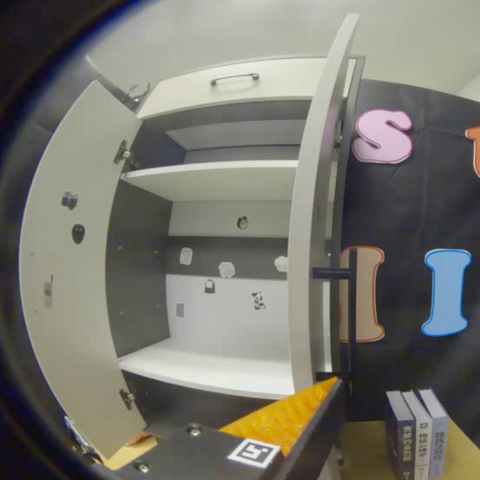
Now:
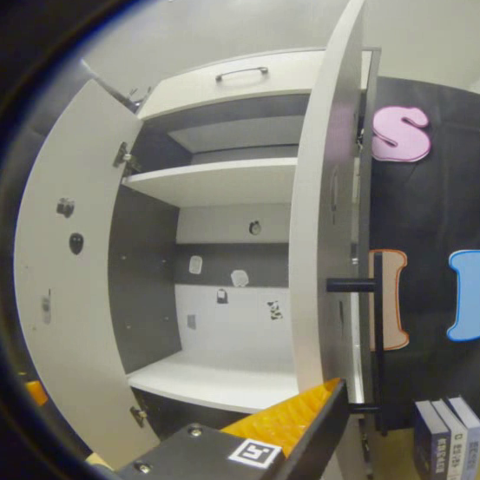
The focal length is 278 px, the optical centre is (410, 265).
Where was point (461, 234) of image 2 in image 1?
[438, 234]
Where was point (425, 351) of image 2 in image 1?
[400, 344]
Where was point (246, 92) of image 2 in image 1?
[239, 97]
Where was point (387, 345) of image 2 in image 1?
[361, 337]
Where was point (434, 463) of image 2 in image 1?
[401, 450]
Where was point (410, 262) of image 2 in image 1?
[387, 259]
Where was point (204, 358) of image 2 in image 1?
[191, 345]
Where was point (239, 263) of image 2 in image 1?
[226, 255]
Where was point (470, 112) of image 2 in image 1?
[454, 116]
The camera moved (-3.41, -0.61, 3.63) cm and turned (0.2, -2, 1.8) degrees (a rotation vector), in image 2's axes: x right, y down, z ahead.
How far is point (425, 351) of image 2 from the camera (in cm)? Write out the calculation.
Match in image 1: (400, 344)
Lens distortion: too large to triangulate
Depth by eye ≈ 73.4 cm
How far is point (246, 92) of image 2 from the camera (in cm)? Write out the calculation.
Match in image 1: (239, 97)
Lens distortion: too large to triangulate
Depth by eye ≈ 32.7 cm
